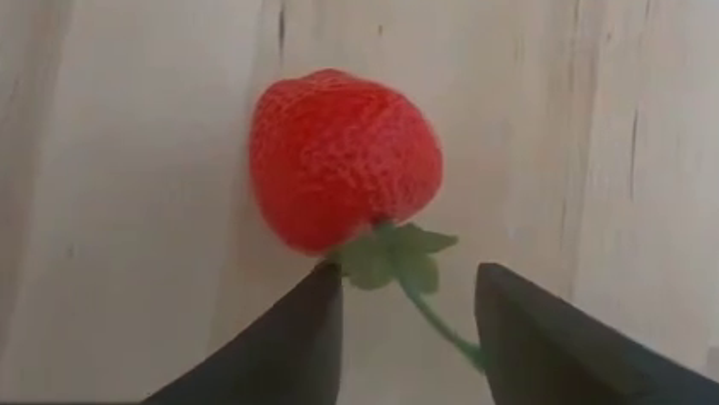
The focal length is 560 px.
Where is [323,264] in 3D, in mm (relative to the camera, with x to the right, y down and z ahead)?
(-7, 12, 105)

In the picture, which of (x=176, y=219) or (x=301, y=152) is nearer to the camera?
(x=301, y=152)

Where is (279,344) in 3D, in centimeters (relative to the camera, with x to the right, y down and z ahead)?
(-1.0, 1.8, 7.1)

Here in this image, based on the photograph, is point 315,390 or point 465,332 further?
point 465,332

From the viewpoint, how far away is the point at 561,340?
73 millimetres

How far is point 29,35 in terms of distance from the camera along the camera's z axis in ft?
0.391

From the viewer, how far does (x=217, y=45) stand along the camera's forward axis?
0.421 ft

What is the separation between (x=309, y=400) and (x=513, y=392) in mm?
35

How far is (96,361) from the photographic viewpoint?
12.2 cm

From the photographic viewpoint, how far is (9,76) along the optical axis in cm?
11.8

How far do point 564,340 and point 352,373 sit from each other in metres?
0.072

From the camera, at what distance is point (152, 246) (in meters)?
0.125

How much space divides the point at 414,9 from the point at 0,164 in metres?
0.102

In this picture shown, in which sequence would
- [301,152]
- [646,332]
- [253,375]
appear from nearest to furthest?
[253,375] → [301,152] → [646,332]

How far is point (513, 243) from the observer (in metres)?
0.145

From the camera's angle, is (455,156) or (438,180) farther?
(455,156)

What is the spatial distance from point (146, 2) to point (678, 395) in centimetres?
12.4

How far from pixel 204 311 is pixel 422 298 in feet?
0.172

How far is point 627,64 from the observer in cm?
15.4

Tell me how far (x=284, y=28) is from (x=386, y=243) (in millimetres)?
61

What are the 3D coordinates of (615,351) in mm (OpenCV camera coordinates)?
(32, 19, 70)

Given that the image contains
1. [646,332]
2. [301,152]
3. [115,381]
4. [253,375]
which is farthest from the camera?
[646,332]

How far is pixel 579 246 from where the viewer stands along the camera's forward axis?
0.492 ft
